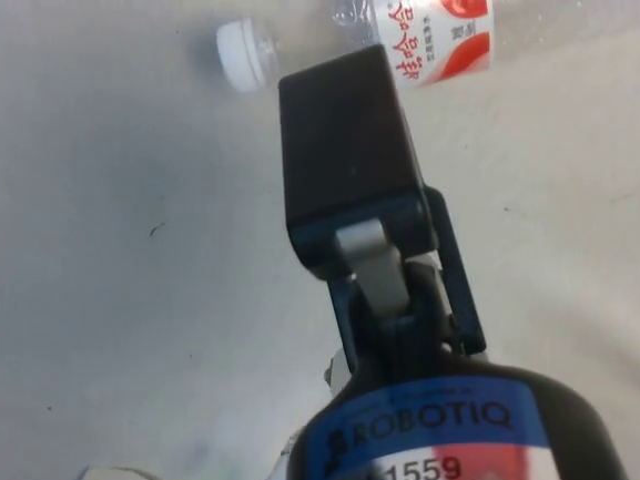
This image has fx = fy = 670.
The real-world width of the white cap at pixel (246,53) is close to 18 mm.
